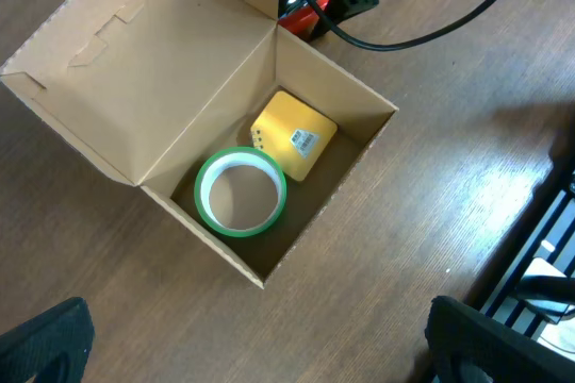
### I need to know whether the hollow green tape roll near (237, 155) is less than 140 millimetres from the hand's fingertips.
no

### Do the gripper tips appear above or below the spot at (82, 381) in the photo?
above

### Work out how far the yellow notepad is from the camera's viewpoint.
around 381 millimetres

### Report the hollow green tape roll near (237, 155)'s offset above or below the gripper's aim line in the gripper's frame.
45 millimetres down

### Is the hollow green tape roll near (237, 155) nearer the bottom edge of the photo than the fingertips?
no

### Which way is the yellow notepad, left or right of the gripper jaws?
right

